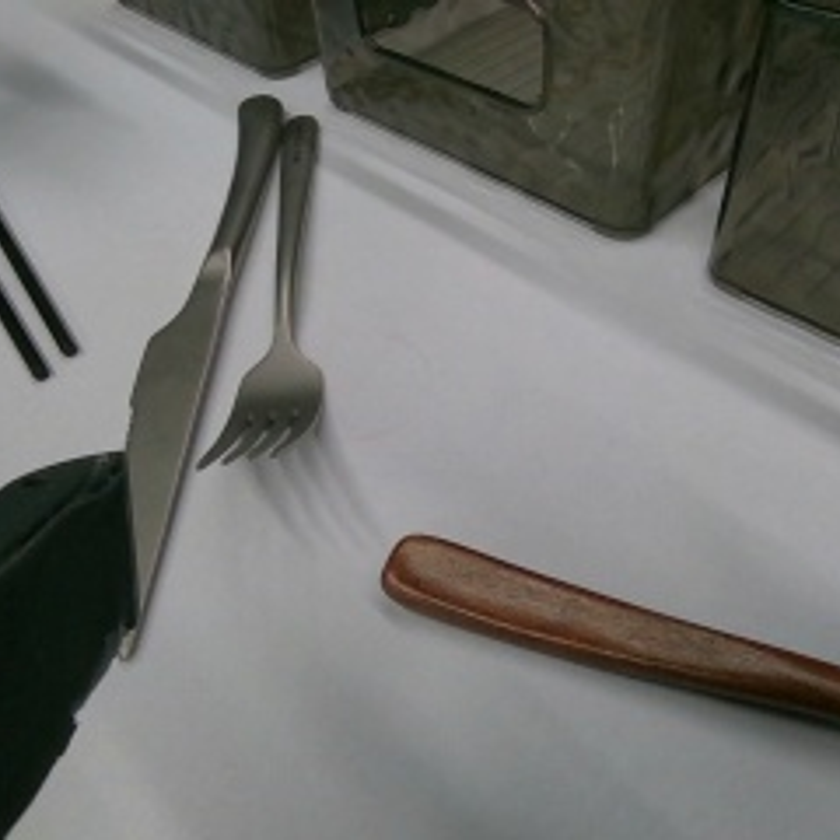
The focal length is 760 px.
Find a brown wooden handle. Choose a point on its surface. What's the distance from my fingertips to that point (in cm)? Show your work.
Where the fingertips would meet: at (478, 464), depth: about 11.2 cm
Brown wooden handle: at (449, 582), depth: about 15.6 cm
Ahead = object depth - fingertip depth = 15.6 - 11.2 = 4.4 cm
Right of the fingertips: about -0.2 cm
Down from the fingertips: about 2.7 cm
Distance = sqrt(ahead^2 + right^2 + down^2) = sqrt(4.4^2 + (-0.2)^2 + 2.7^2) = 5.2 cm
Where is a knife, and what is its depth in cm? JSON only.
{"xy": [176, 369], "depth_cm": 20.8}
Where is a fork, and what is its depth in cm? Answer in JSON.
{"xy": [278, 397], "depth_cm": 19.8}
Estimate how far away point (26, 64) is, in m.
0.360
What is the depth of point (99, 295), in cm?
23.8
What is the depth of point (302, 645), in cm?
15.6
